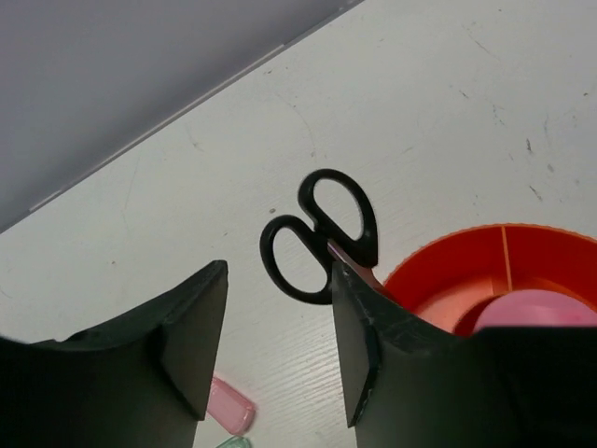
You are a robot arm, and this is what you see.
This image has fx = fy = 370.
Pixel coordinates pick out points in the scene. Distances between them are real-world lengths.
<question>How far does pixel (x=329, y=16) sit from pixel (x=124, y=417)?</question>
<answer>0.544 meters.</answer>
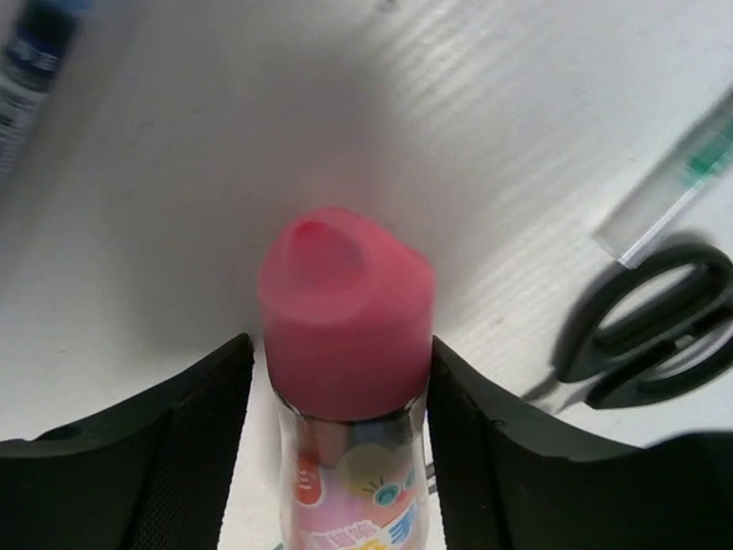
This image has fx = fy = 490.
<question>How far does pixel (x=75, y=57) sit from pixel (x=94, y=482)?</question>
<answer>0.088 meters.</answer>
